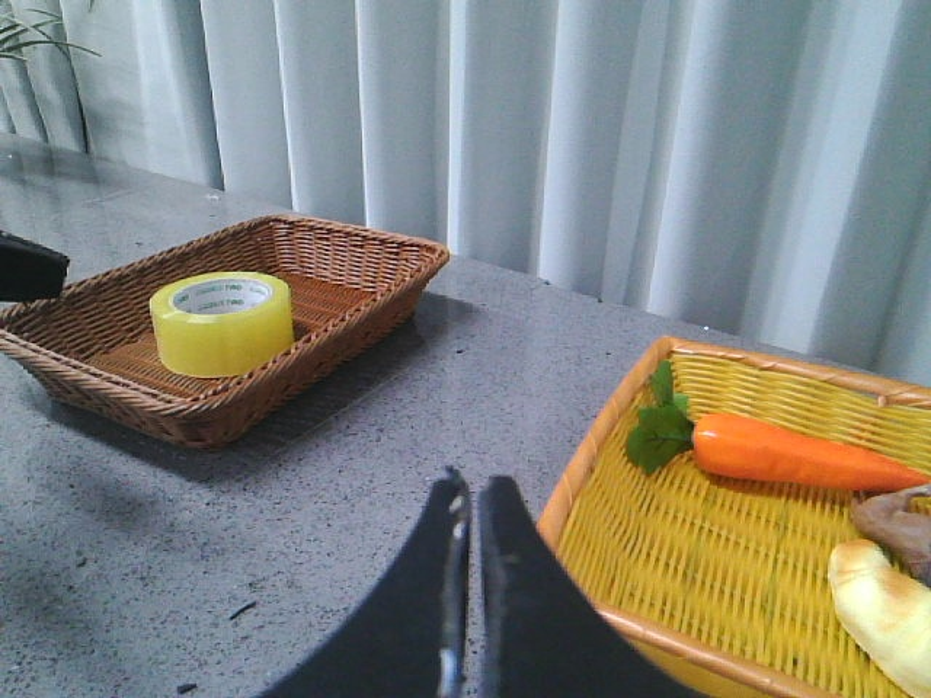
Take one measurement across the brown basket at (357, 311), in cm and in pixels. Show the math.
Actual span ≈ 34.1 cm
Edge pixels: (57, 397), (448, 255)
Span in pixels = √((448 - 57)² + (397 - 255)²) = 416 px
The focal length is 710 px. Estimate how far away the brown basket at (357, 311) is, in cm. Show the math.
Depth = focal length · actual span / span in pixels = 710 · 34.1 / 416 = 58.2 cm
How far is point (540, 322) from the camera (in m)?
0.709
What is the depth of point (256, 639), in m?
0.368
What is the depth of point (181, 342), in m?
0.558
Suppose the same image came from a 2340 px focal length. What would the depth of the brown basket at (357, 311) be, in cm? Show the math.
Depth = focal length · actual span / span in pixels = 2340 · 34.1 / 416 = 191.8 cm
